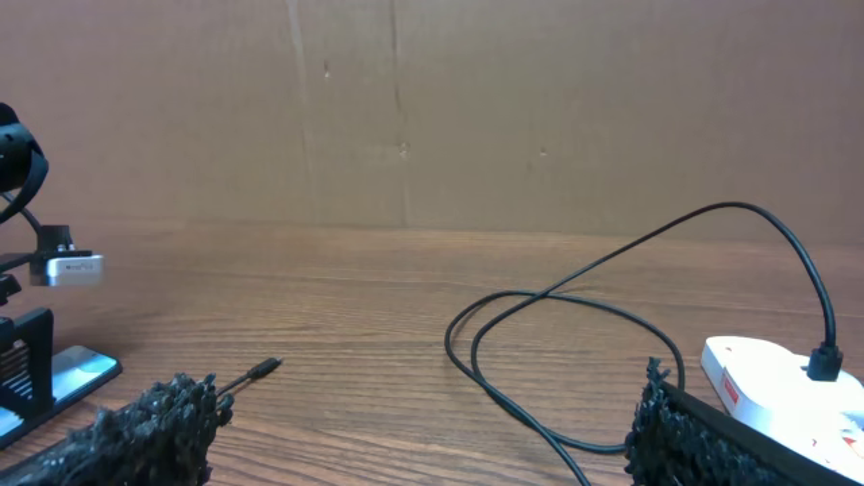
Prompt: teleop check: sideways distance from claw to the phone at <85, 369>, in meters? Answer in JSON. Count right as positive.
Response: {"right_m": -0.305}

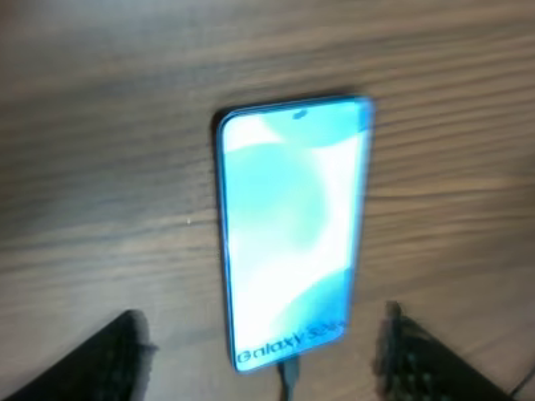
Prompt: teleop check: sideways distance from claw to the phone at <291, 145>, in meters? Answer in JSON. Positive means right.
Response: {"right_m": 0.010}

